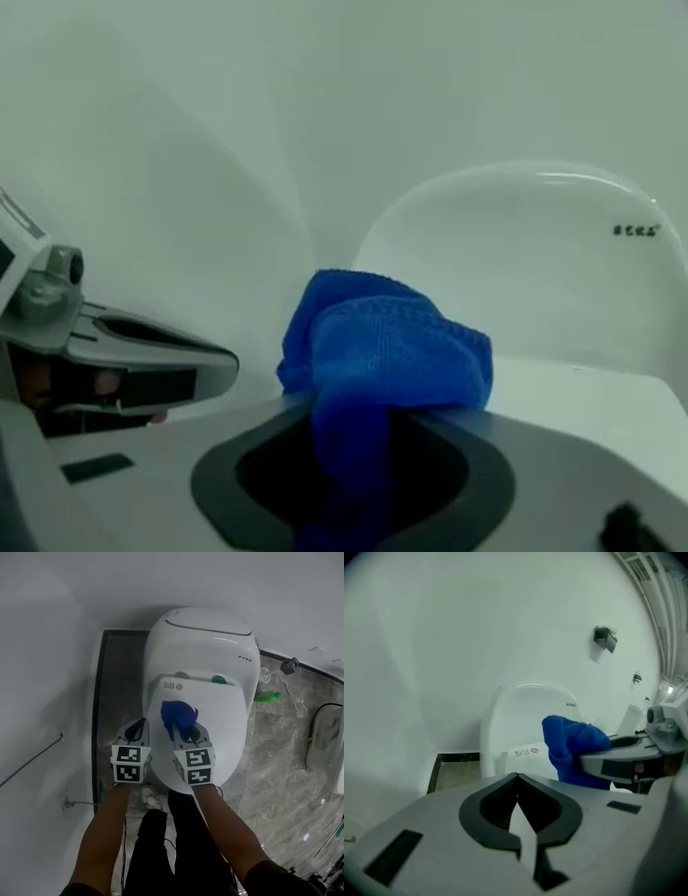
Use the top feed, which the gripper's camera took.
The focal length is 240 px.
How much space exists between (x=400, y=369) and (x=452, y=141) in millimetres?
484

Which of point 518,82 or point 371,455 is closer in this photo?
point 371,455

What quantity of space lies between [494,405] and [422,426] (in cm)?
14.5

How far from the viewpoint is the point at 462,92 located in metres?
0.35

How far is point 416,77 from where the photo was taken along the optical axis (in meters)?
0.38

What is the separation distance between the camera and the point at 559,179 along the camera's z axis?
16.9 cm

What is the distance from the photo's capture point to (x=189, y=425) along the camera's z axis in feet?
0.20

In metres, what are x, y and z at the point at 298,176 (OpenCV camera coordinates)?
(-0.135, -0.293, 0.672)

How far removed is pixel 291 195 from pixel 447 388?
0.73 metres

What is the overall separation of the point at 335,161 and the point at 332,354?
0.59 meters

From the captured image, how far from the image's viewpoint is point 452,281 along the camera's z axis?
0.781 feet

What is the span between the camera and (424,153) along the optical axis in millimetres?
454

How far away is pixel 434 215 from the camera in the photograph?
0.774 ft

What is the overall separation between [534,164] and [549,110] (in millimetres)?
259

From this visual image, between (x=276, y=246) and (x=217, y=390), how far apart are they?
1.981 feet

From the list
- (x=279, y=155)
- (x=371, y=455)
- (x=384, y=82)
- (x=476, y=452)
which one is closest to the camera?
(x=476, y=452)

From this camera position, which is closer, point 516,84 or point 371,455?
point 371,455

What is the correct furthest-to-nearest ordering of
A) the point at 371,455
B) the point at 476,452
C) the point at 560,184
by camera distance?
the point at 560,184 → the point at 371,455 → the point at 476,452

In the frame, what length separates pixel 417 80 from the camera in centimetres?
38.1

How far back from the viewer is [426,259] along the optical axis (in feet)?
0.81

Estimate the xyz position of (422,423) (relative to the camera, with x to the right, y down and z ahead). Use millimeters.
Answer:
(25, 49, 70)

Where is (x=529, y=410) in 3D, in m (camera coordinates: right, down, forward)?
(0.146, 0.109, 0.148)

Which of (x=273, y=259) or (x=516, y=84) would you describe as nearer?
(x=516, y=84)
